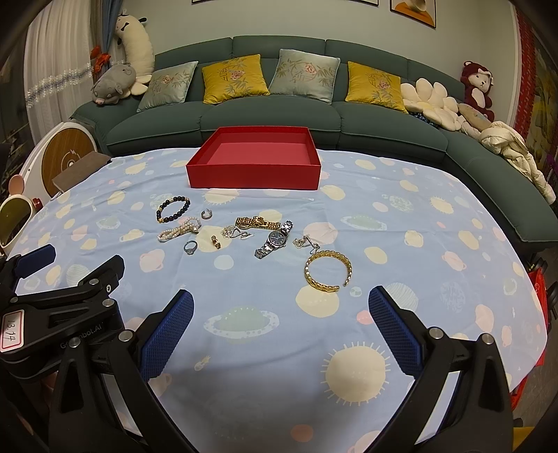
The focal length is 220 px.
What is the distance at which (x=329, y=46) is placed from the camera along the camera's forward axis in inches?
45.45

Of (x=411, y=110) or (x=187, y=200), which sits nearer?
(x=187, y=200)

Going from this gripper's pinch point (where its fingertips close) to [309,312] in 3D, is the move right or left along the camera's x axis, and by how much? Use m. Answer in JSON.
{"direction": "right", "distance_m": 0.031}

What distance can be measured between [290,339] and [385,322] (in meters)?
0.126

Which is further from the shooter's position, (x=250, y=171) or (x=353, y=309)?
(x=250, y=171)

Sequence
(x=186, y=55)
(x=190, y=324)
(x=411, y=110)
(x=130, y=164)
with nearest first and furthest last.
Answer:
1. (x=190, y=324)
2. (x=130, y=164)
3. (x=411, y=110)
4. (x=186, y=55)

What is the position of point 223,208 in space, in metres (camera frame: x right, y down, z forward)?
(-0.090, -0.029, 0.336)

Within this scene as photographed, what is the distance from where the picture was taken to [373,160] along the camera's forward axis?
1.630ft

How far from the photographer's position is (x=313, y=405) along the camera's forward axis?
5.36 inches

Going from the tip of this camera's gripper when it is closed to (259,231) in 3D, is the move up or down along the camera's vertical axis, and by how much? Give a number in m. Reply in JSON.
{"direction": "up", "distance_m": 0.029}

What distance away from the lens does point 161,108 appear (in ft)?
3.533

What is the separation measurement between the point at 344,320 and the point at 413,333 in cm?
14.9

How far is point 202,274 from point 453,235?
1.354ft

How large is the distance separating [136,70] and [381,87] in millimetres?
1902

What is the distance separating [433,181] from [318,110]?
0.728 metres

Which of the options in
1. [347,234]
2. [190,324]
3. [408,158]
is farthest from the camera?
[408,158]

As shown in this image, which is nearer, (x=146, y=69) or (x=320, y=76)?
(x=320, y=76)

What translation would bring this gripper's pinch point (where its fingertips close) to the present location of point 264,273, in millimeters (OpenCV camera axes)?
(-18, 18, 118)

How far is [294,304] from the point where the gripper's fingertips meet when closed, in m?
0.100

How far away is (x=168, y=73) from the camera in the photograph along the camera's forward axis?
43.45 inches

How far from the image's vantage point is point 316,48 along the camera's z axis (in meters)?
1.175

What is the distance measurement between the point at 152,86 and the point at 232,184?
146.4 centimetres

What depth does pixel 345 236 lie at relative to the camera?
0.961ft

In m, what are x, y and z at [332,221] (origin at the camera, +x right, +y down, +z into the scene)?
(0.081, -0.008, 0.317)

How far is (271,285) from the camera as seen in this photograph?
23.5 cm

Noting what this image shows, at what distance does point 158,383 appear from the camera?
0.138m

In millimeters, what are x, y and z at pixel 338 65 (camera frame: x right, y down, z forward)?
(410, -1109, 1133)
